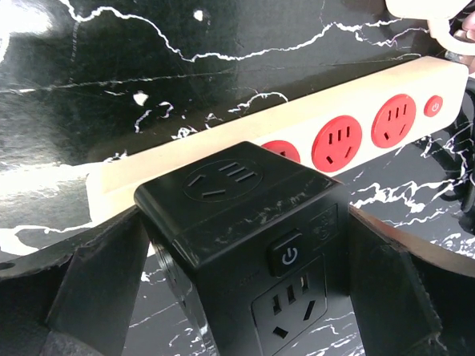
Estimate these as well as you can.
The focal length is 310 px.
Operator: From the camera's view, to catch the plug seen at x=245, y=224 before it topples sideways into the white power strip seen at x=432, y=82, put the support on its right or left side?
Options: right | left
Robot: right
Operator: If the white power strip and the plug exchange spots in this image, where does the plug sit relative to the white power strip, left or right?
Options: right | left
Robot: right
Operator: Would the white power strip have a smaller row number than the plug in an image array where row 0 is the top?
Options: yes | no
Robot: yes
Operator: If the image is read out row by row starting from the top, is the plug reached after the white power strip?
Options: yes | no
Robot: yes
